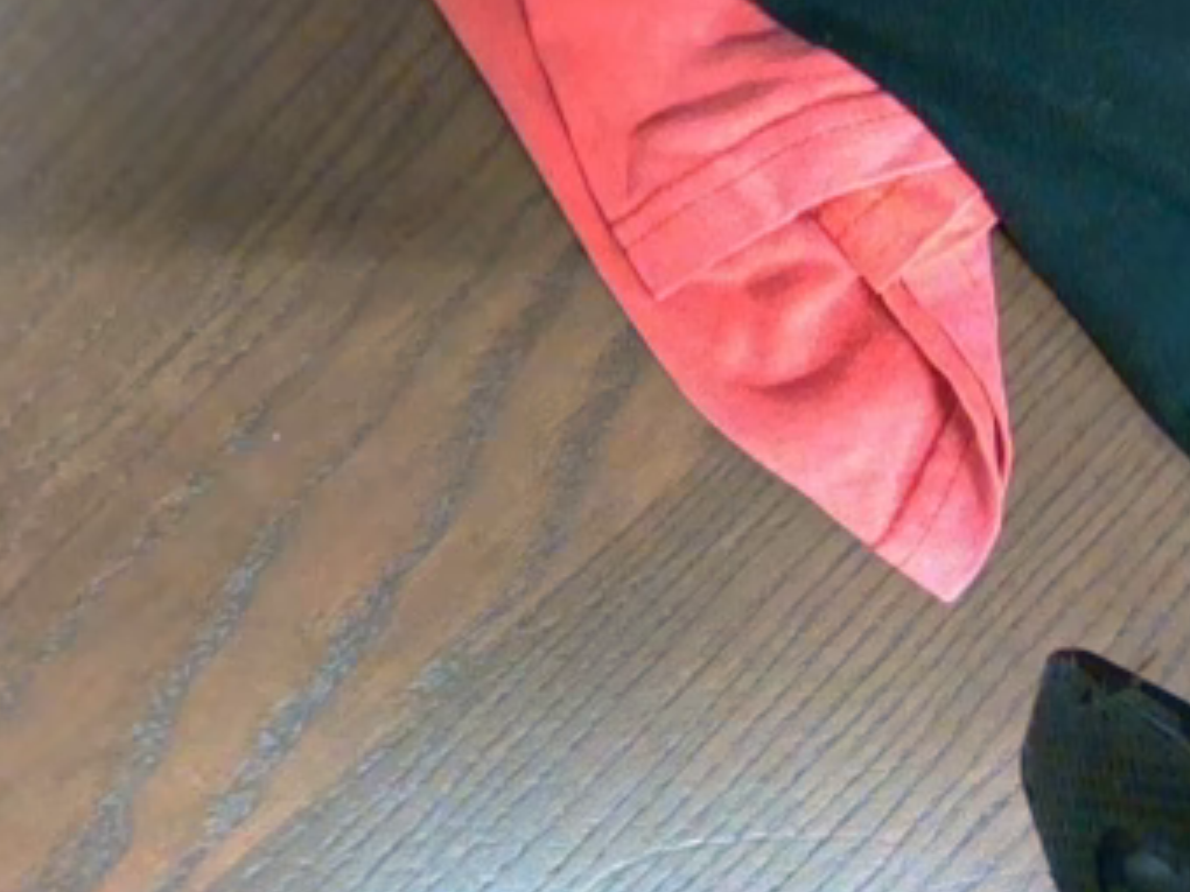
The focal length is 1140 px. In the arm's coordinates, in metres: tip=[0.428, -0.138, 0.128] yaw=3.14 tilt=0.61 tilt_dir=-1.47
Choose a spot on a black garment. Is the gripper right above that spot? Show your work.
Black garment: pixel (1170, 99)
Spot straight below the gripper: (509, 629)
Gap right in the image ~ 0.132 m
Gap up in the image ~ 0.103 m
Image right, in the arm's axes = (cos(yaw), sin(yaw)) = (cos(3.14), sin(3.14)) = (-1.000, 0.002)
Image up, in the arm's axes = (-sin(yaw), cos(yaw)) = (-0.002, -1.000)
Move = gap right * image right + gap up * image up = 0.132 * (-1.000, 0.002) + 0.103 * (-0.002, -1.000) = (-0.132, -0.103) m
Target = tip + move = (0.428, -0.138) + (-0.132, -0.103) = (0.296, -0.241) m
Length of the move = sqrt((-0.132)**2 + (-0.103)**2) = 0.167 m
Lined up (within 0.02 m)? 0.167 >= 0.02, so no
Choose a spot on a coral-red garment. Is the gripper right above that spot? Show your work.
Coral-red garment: pixel (754, 169)
Spot straight below the gripper: (509, 629)
Gap right in the image ~ 0.048 m
Gap up in the image ~ 0.087 m
Image right, in the arm's axes = (cos(yaw), sin(yaw)) = (cos(3.14), sin(3.14)) = (-1.000, 0.002)
Image up, in the arm's axes = (-sin(yaw), cos(yaw)) = (-0.002, -1.000)
Move = gap right * image right + gap up * image up = 0.048 * (-1.000, 0.002) + 0.087 * (-0.002, -1.000) = (-0.048, -0.087) m
Target = tip + move = (0.428, -0.138) + (-0.048, -0.087) = (0.380, -0.225) m
Length of the move = sqrt((-0.048)**2 + (-0.087)**2) = 0.099 m
Lined up (within 0.02 m)? 0.099 >= 0.02, so no
